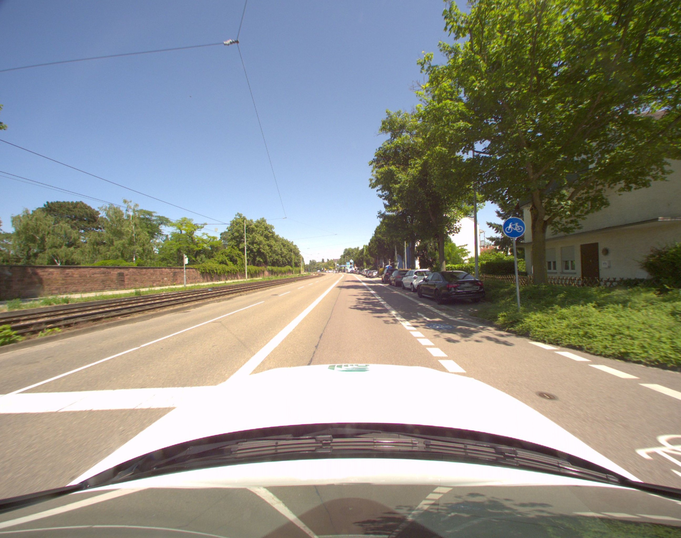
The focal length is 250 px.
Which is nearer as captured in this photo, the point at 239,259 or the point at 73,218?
the point at 239,259

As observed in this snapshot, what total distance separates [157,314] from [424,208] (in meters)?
15.5

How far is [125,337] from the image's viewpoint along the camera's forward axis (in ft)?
21.4

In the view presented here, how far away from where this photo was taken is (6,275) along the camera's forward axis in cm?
1500

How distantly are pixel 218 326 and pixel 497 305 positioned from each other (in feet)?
29.6

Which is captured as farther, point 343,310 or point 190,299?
point 190,299

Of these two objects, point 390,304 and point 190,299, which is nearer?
point 390,304

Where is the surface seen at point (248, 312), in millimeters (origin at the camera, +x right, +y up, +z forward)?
(-3837, -1759, 10132)

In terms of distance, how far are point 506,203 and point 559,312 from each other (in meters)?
4.50

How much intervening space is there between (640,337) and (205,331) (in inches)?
371

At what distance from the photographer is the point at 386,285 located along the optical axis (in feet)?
85.9

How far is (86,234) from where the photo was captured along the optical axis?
50.8 meters

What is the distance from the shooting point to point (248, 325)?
7.31 meters

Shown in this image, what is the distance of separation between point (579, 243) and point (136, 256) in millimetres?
64288

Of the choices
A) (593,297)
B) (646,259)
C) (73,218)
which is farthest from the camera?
(73,218)

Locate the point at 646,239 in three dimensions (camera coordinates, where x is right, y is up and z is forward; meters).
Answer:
(13.81, 1.26, 11.67)

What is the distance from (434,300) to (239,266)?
138 ft

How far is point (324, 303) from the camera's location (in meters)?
11.9

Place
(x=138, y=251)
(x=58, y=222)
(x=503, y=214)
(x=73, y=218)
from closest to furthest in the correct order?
(x=503, y=214) → (x=138, y=251) → (x=58, y=222) → (x=73, y=218)

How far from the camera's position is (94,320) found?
29.5ft

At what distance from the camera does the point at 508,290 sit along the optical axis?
1075 cm

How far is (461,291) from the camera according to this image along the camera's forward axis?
389 inches

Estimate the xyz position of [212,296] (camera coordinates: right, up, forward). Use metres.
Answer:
(-9.93, -2.12, 19.07)
